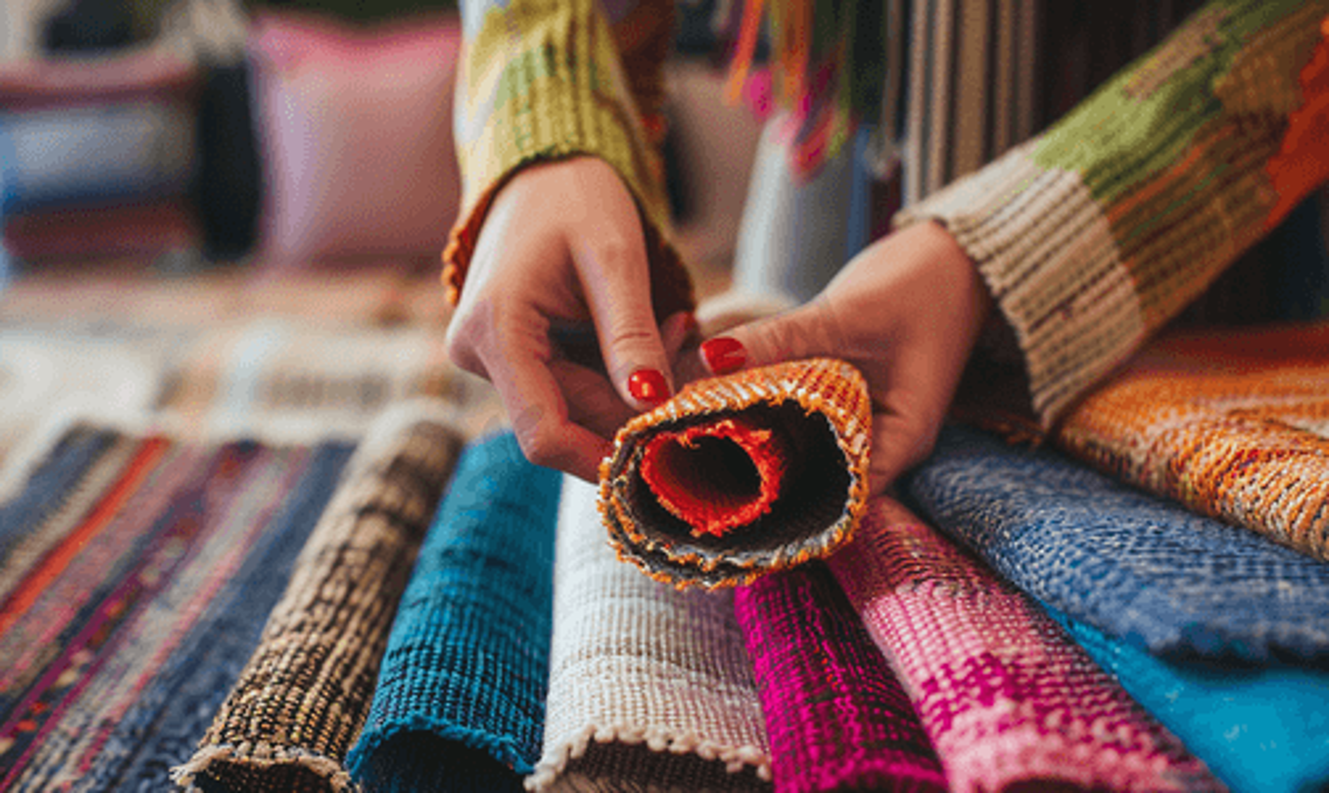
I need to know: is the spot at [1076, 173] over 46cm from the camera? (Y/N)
Y

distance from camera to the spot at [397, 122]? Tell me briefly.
160.9cm.

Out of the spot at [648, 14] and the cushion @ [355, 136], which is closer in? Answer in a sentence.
The nearer one is the spot at [648, 14].

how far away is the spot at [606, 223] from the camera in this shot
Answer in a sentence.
Its depth is about 55.9cm.

